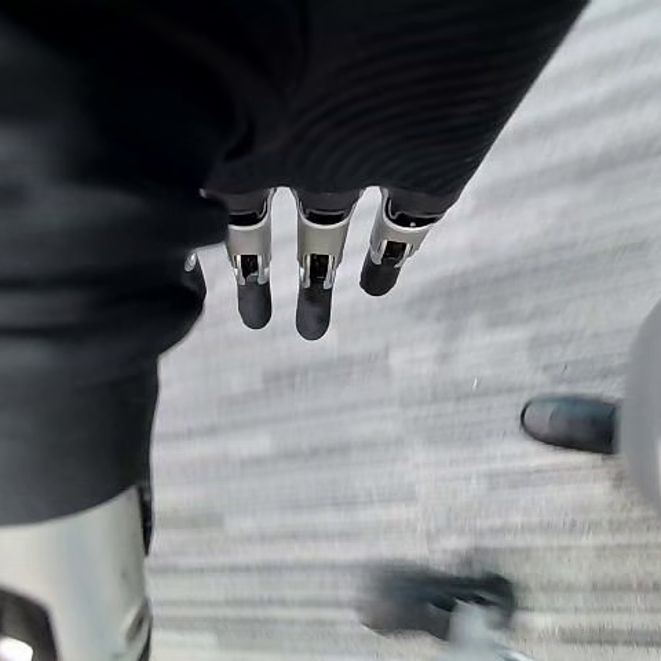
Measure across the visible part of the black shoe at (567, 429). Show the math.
True size ≈ 6.2 cm
Edges: (566, 448), (570, 396)
Apparent size = √((570 − 566)² + (448 − 396)²) = 52 px
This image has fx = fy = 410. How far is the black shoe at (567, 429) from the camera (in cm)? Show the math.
Distance = focal length × true size ÷ apparent size = 410 × 6.2 ÷ 52 = 48.9 cm
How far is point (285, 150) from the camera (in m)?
0.07
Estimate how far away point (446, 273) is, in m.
0.57
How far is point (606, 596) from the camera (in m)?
0.47
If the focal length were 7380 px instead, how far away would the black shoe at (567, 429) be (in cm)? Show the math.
Distance = focal length × true size ÷ apparent size = 7380 × 6.2 ÷ 52 = 879.9 cm
